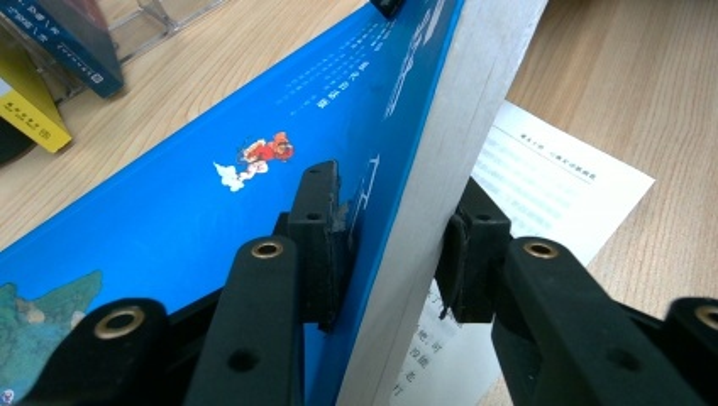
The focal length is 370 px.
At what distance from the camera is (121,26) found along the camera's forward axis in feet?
0.91

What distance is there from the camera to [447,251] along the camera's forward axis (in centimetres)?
8.6

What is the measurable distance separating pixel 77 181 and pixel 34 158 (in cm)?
4.0

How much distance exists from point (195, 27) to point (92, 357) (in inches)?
10.89

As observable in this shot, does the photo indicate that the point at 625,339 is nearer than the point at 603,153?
Yes

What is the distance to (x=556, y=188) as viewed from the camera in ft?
0.56

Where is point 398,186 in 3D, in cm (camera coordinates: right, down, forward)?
(0.9, -0.3, 7.6)

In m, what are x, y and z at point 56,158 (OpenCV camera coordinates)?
(-0.178, -0.026, 0.215)

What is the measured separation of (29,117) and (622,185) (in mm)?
299

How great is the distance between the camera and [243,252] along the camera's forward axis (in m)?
0.07

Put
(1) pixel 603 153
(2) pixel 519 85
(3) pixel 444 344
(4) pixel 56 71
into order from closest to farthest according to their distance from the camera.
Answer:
(3) pixel 444 344
(1) pixel 603 153
(2) pixel 519 85
(4) pixel 56 71

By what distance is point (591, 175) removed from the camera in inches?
6.74

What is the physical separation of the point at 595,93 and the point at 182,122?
0.768 feet

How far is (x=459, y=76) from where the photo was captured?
0.07 m

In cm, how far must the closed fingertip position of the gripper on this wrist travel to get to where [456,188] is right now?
3.3

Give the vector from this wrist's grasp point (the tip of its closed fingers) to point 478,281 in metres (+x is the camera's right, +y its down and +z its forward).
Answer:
(0.016, 0.011, -0.031)

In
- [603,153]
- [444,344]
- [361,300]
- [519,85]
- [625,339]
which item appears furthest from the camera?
[519,85]

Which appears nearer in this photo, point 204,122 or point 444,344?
point 444,344

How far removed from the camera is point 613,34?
8.54 inches

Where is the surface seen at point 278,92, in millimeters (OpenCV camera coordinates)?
(-43, -61, 202)

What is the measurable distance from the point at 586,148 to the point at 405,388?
14.2cm

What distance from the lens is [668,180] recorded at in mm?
165

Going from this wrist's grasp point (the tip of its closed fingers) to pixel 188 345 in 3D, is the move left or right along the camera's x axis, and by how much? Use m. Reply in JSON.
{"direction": "left", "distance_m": 0.041}

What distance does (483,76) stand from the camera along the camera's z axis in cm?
7.7

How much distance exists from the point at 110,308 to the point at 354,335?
0.04 meters

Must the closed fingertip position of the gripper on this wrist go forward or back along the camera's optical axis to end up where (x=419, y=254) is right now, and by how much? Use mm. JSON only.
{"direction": "back", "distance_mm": 31}

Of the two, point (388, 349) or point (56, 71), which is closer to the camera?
point (388, 349)
